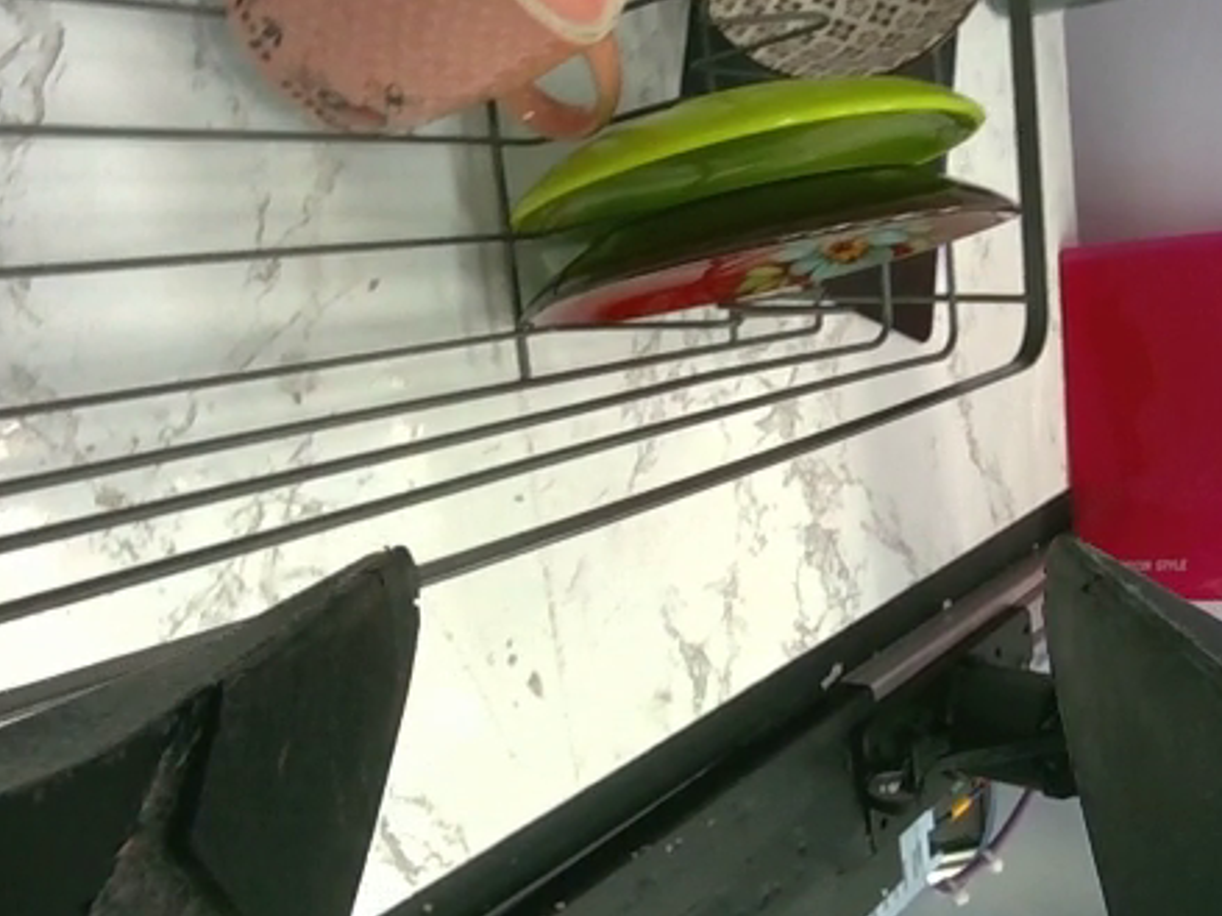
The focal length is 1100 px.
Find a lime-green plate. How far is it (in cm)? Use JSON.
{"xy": [789, 126], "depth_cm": 27.7}
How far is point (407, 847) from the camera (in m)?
0.342
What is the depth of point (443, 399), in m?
0.349
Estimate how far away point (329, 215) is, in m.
0.317
